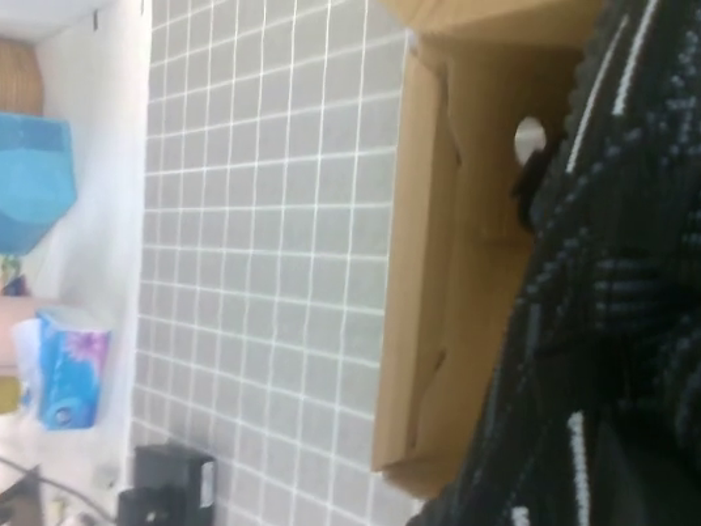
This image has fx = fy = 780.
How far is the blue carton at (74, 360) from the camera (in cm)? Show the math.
Physical size ≈ 15.1 cm
Opposite edges: (74, 310), (74, 428)
Size in pixels = 428 − 310 = 118 px
Depth = focal length × physical size / size in pixels = 780 × 15.1 / 118 = 99.8 cm
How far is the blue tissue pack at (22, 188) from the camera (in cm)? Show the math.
Physical size ≈ 20.8 cm
Opposite edges: (22, 115), (22, 254)
Size in pixels = 254 − 115 = 139 px
Depth = focal length × physical size / size in pixels = 780 × 20.8 / 139 = 116.7 cm
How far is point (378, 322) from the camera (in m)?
0.584
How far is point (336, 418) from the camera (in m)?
0.621
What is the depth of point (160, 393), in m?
0.855
